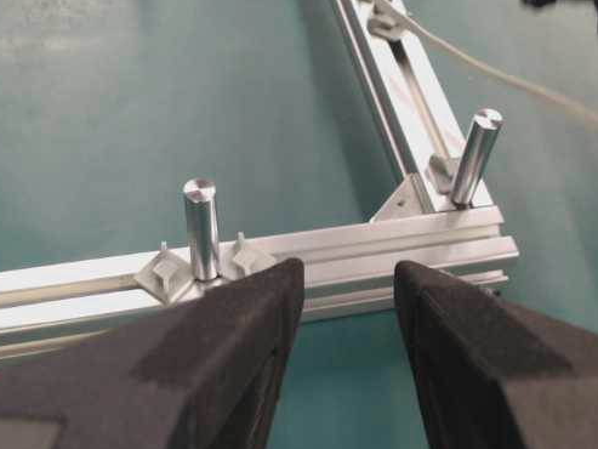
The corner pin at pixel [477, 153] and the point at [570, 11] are 9.0 inches apart.
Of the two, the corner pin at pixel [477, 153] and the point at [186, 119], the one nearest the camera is the corner pin at pixel [477, 153].
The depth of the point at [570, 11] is 19.8 inches.
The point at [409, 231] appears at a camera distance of 13.6 inches.
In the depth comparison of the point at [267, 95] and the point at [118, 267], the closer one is the point at [118, 267].
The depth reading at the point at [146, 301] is 12.5 inches.
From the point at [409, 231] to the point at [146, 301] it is 4.7 inches.
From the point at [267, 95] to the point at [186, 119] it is 1.9 inches.
